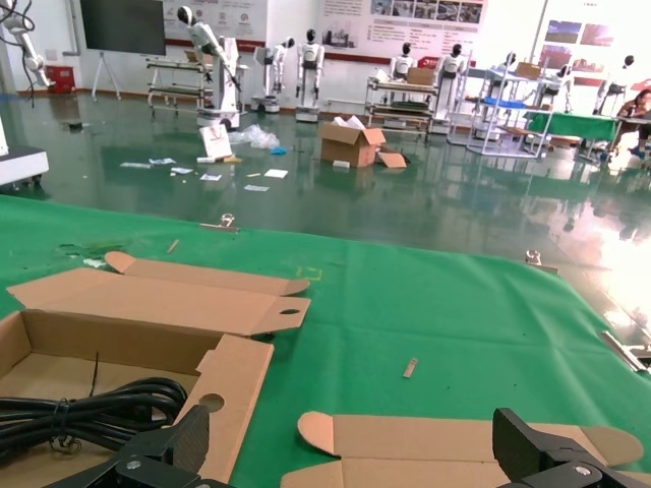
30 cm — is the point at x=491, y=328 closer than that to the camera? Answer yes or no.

no

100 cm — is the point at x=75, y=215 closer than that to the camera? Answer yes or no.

yes

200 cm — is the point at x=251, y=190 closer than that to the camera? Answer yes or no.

no

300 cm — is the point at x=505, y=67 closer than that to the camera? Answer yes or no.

no

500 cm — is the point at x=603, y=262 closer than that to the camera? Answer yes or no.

yes

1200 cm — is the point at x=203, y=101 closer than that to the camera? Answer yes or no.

yes

